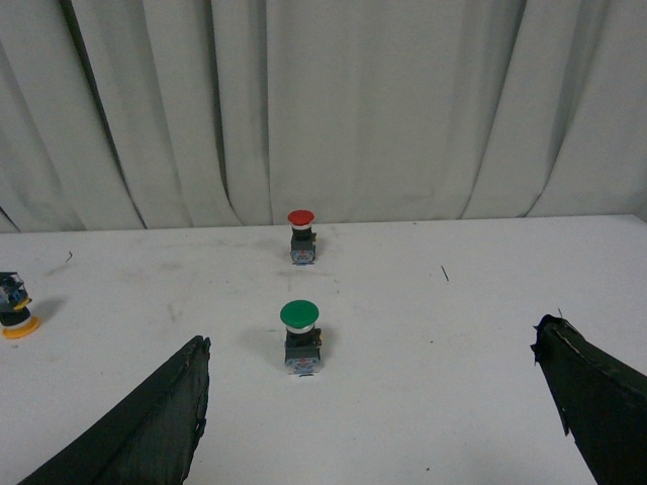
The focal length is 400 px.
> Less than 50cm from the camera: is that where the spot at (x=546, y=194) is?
No
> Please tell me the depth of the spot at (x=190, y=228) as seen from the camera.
Roughly 72.3cm
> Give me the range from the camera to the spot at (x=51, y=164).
Roughly 65.1cm
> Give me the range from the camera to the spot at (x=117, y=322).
Roughly 51.3cm
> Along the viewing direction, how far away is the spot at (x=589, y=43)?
Roughly 54.6cm
